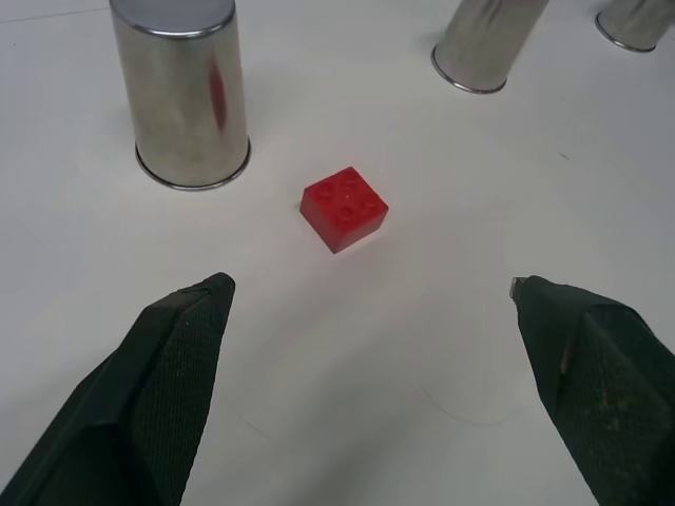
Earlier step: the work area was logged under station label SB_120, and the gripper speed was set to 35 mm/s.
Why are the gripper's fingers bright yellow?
They aren't yellow; they're black.
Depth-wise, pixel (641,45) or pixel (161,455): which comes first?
pixel (161,455)
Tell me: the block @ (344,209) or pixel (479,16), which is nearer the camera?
block @ (344,209)
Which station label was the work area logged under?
The work area was logged under station label SB_120.
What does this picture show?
A small red block sits on a white surface between two dark gripper fingers, with shiny metal cylinders standing behind it.
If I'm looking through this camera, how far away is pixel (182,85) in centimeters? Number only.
17.5
